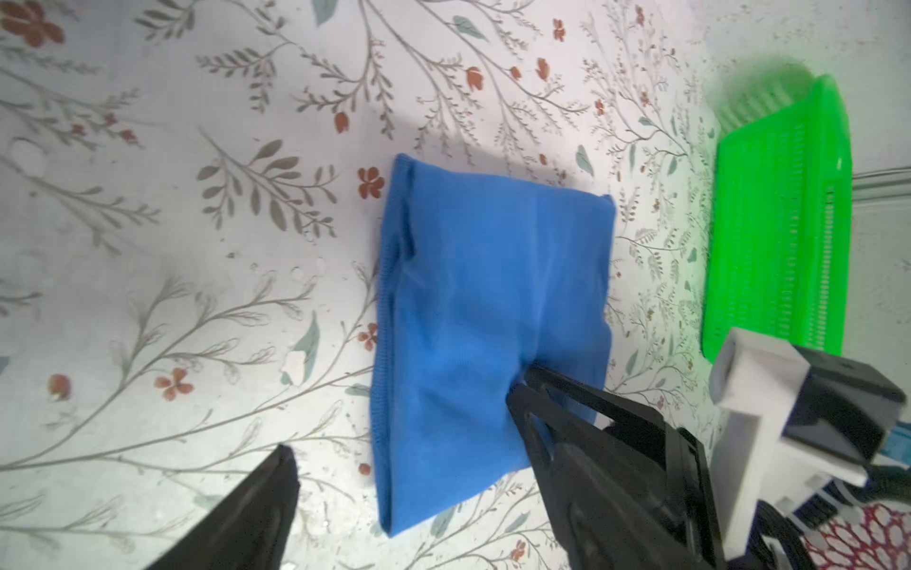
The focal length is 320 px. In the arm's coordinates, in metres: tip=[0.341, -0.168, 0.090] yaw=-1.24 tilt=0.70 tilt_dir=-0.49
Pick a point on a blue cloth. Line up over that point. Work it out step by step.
Blue cloth: pixel (495, 248)
Where the gripper would land: (338, 384)
Offset right in the picture ≈ 0.078 m
Offset up in the picture ≈ 0.068 m
Picture right, in the arm's axes = (cos(yaw), sin(yaw)) = (cos(-1.24), sin(-1.24)) = (0.325, -0.946)
Picture up, in the arm's axes = (-sin(yaw), cos(yaw)) = (0.946, 0.325)
Move = offset right × picture right + offset up × picture up = 0.078 × (0.325, -0.946) + 0.068 × (0.946, 0.325) = (0.090, -0.052) m
Goal = tip + move = (0.341, -0.168) + (0.090, -0.052) = (0.431, -0.220) m
Length of the move = √(0.090² + (-0.052)²) = 0.104 m
Lined up before the move (within 0.02 m)? 0.104 ≥ 0.02, so no
